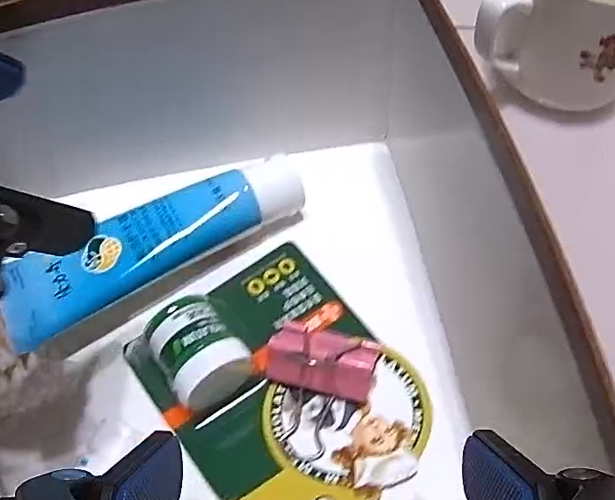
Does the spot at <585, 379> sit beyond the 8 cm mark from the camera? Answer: Yes.
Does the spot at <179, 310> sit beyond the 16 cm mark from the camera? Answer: Yes.
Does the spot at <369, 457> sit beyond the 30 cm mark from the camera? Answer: No.
